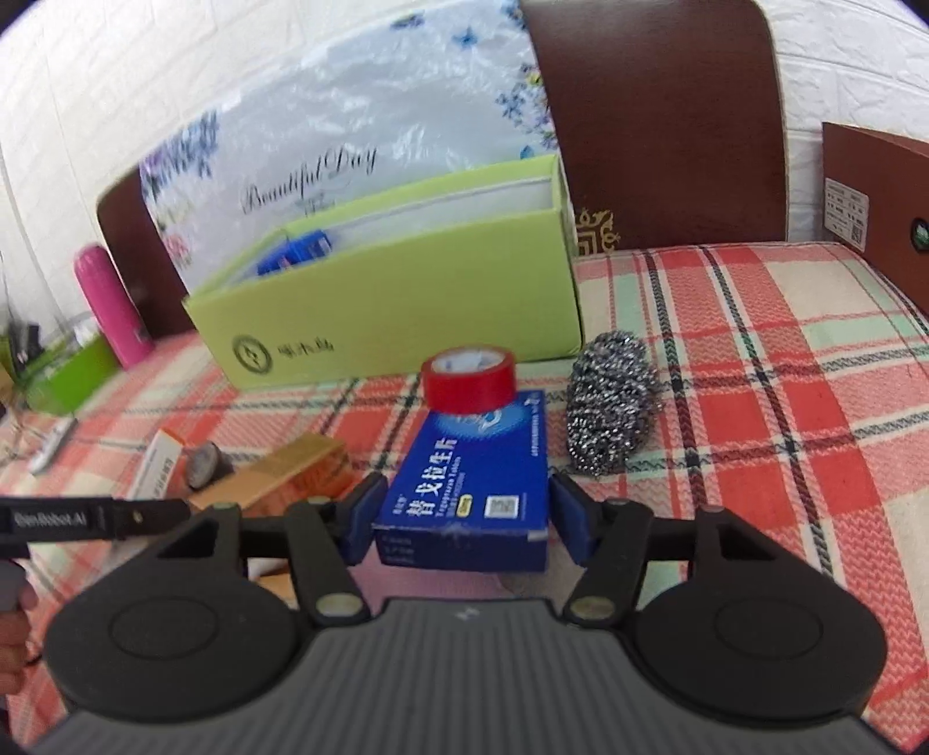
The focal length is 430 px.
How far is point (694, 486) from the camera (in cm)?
16.1
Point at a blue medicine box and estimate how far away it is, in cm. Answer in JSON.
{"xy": [465, 504], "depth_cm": 11.6}
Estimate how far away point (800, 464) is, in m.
0.147
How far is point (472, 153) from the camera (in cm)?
33.2
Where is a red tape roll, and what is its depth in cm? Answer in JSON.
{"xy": [469, 378], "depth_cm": 15.7}
